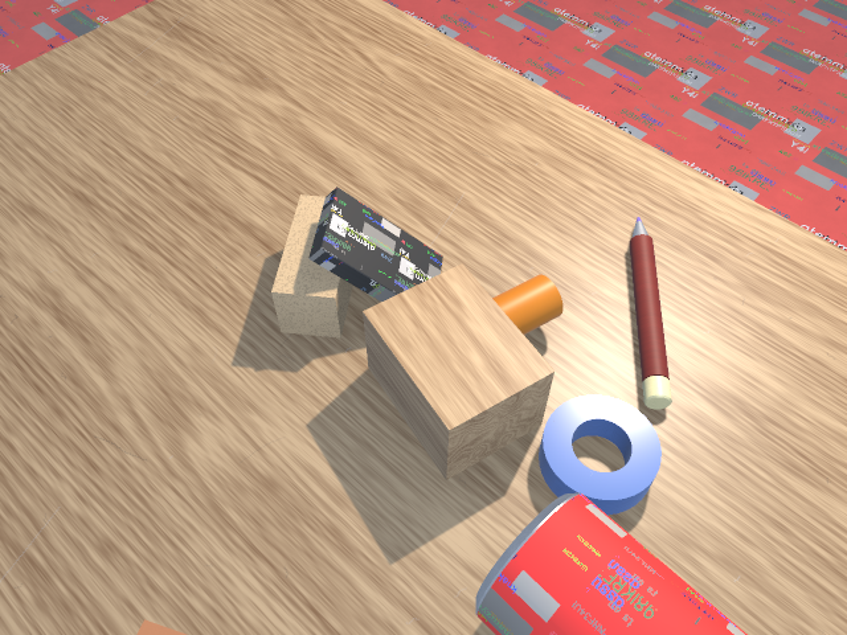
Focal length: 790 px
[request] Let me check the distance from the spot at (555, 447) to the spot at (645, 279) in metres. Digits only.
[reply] 0.138
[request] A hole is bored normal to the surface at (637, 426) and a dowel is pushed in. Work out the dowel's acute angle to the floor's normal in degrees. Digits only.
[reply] 0
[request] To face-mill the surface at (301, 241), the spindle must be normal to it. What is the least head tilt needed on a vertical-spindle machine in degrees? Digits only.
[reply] 0
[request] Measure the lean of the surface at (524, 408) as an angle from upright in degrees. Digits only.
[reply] 0
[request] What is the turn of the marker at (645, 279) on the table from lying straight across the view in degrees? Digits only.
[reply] 85
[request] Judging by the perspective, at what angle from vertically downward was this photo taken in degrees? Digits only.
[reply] 37
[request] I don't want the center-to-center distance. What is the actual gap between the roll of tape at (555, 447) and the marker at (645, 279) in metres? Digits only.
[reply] 0.015
